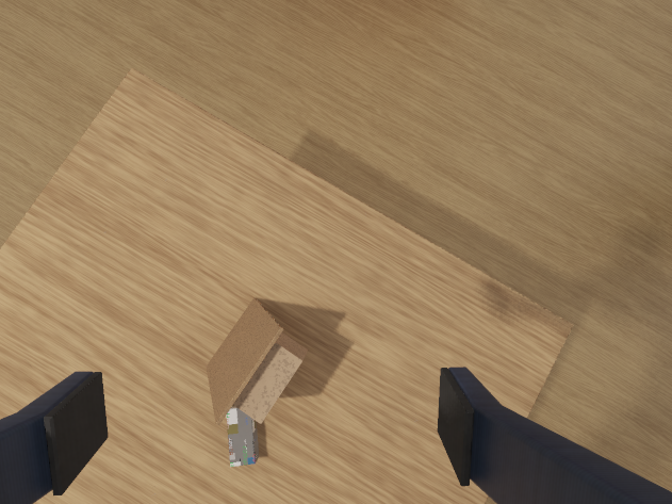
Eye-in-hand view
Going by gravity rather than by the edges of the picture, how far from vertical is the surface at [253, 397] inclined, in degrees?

90

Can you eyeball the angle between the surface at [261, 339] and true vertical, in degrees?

22

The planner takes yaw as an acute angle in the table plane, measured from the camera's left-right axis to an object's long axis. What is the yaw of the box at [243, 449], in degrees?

84

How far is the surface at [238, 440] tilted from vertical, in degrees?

90

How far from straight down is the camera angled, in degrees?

8

